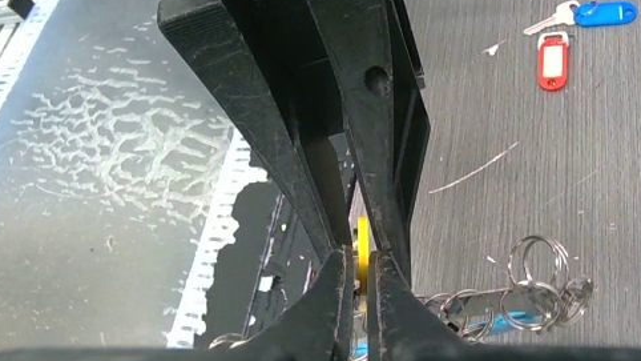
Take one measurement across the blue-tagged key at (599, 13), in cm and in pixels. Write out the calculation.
Real size ≈ 4.9 cm
Opposite edges: (575, 13), (637, 13)
Size in pixels = 637 - 575 = 62 px
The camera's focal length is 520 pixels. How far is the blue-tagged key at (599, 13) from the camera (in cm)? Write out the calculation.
Distance = focal length * real size / size in pixels = 520 * 4.9 / 62 = 41.1 cm
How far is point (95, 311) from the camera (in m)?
0.449
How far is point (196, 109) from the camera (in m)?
0.518
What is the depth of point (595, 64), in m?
0.418
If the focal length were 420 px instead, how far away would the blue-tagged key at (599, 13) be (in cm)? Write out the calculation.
Distance = focal length * real size / size in pixels = 420 * 4.9 / 62 = 33.2 cm
